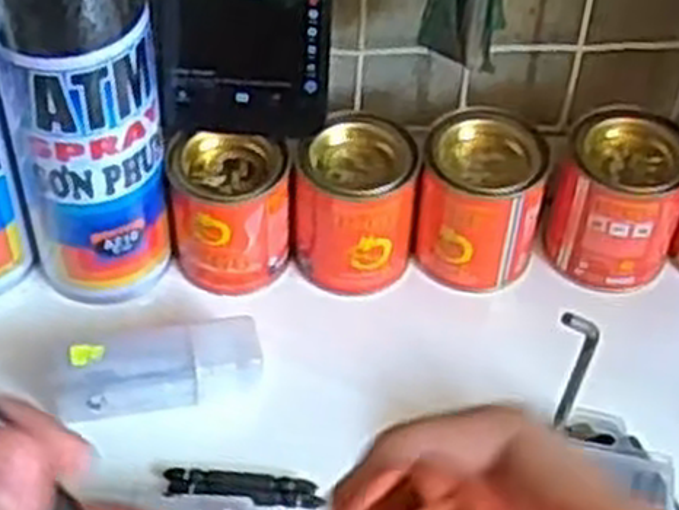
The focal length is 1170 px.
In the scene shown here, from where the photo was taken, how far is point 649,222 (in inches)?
21.03

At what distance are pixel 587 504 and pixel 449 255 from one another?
0.326m

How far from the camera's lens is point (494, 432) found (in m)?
0.243

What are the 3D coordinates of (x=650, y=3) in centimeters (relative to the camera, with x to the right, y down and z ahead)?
(14.3, -11.7, 55.7)

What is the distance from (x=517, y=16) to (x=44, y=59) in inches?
9.65

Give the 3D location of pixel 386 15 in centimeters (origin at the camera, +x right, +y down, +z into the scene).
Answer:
(2.3, -11.6, 56.6)

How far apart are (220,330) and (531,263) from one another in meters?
0.161

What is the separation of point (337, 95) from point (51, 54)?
0.584ft

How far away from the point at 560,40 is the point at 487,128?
7.8 cm

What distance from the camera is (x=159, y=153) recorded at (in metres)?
0.505

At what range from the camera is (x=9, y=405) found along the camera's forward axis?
0.237 metres

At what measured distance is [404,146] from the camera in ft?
1.758

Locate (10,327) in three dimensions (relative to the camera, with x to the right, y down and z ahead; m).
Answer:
(-0.157, 0.035, 0.546)

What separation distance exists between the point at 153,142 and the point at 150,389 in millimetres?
107

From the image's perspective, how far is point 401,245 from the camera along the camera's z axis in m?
0.554

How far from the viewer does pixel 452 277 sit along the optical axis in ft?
1.824

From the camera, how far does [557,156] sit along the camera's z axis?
540 millimetres

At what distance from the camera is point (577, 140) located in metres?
0.544
